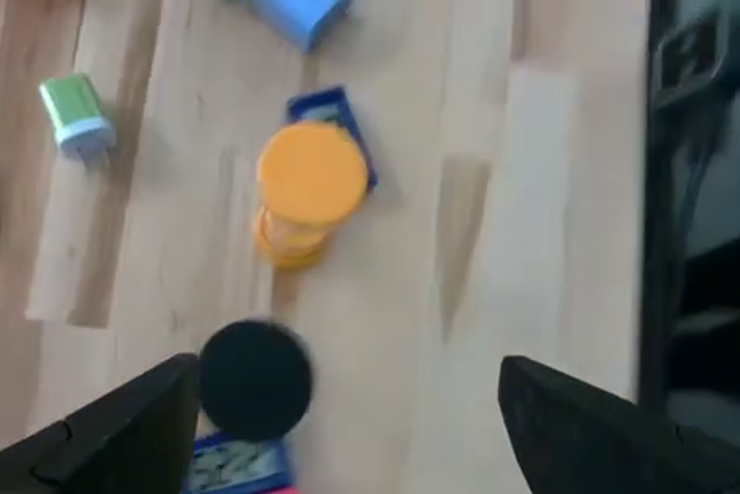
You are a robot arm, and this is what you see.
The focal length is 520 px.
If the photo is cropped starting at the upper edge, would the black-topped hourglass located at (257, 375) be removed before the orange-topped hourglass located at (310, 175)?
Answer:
no
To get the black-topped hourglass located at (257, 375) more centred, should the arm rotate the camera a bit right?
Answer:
no
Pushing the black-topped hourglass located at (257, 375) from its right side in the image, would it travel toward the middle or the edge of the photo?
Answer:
the edge
